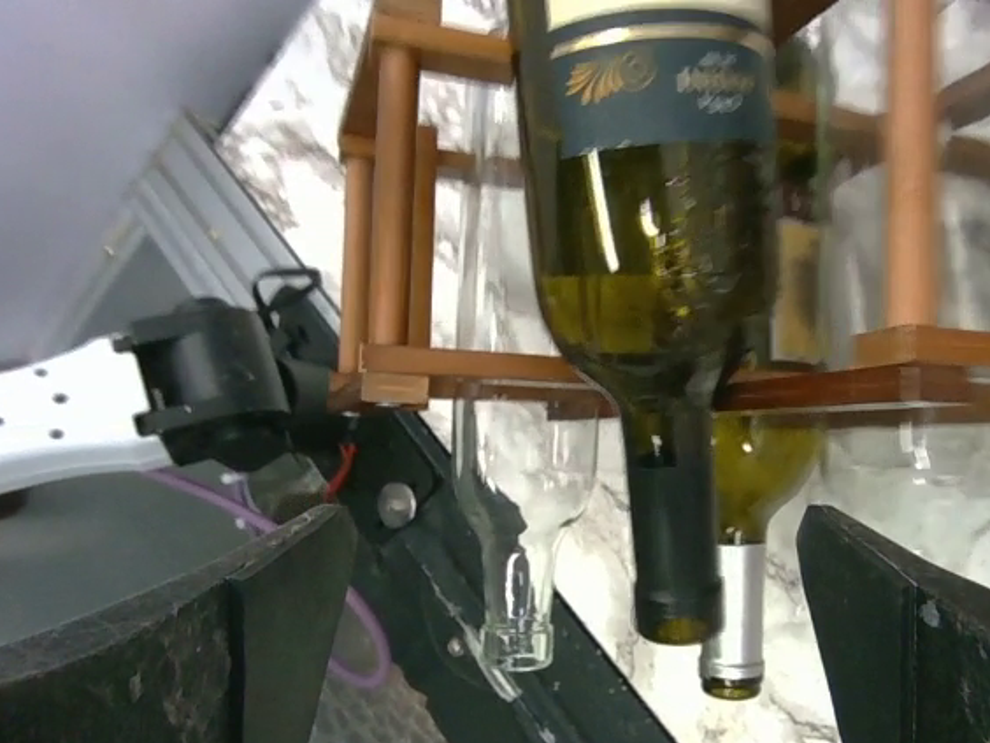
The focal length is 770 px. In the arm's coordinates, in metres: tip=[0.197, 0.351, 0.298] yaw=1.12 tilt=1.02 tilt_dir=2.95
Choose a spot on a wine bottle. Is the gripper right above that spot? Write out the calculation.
Wine bottle: pixel (645, 74)
Going straight down, the gripper lands at: (700, 513)
Error right in the picture ~ 0.004 m
Error up in the picture ~ 0.110 m
Picture right, in the arm's axes = (cos(yaw), sin(yaw)) = (cos(1.12), sin(1.12)) = (0.436, 0.900)
Picture up, in the arm's axes = (-sin(yaw), cos(yaw)) = (-0.900, 0.436)
Move = error right * picture right + error up * picture up = 0.004 * (0.436, 0.900) + 0.110 * (-0.900, 0.436) = (-0.097, 0.052) m
New position = tip + move = (0.197, 0.351) + (-0.097, 0.052) = (0.100, 0.403) m
Length of the move = sqrt((-0.097)**2 + 0.052**2) = 0.110 m
Lined up (within 0.02 m)? 0.110 >= 0.02, so no
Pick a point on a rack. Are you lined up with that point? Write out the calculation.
Rack: pixel (969, 373)
Going straight down, the gripper lands at: (700, 513)
Error right in the picture ~ 0.074 m
Error up in the picture ~ 0.033 m
Picture right, in the arm's axes = (cos(yaw), sin(yaw)) = (cos(1.12), sin(1.12)) = (0.436, 0.900)
Picture up, in the arm's axes = (-sin(yaw), cos(yaw)) = (-0.900, 0.436)
Move = error right * picture right + error up * picture up = 0.074 * (0.436, 0.900) + 0.033 * (-0.900, 0.436) = (0.003, 0.081) m
New position = tip + move = (0.197, 0.351) + (0.003, 0.081) = (0.200, 0.432) m
Length of the move = sqrt(0.003**2 + 0.081**2) = 0.081 m
Lined up (within 0.02 m)? 0.081 >= 0.02, so no
